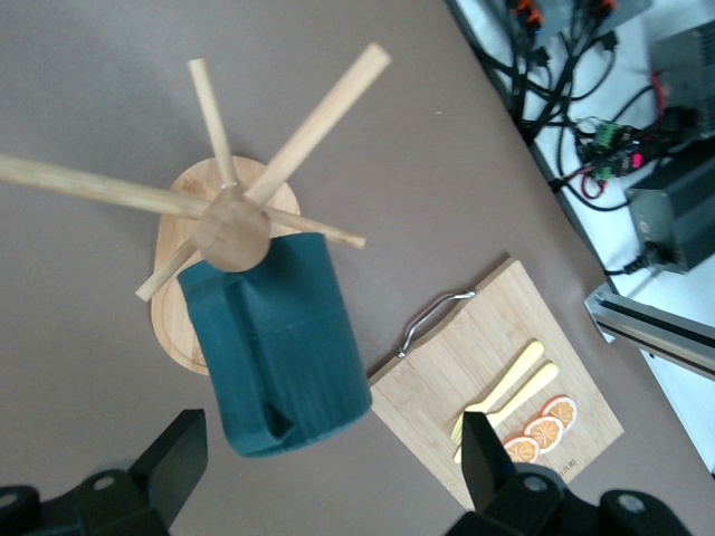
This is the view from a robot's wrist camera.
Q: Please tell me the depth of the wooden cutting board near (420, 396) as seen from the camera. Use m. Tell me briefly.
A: Estimated at 0.501 meters.
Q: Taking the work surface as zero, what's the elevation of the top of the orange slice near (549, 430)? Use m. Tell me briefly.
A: Its top is 0.023 meters up.
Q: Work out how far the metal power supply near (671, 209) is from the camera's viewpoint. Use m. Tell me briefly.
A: Estimated at 0.502 meters.
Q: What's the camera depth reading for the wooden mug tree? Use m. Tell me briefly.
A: Maybe 0.142 meters.
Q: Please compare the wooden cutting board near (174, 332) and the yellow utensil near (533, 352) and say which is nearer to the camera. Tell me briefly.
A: The wooden cutting board, I think.
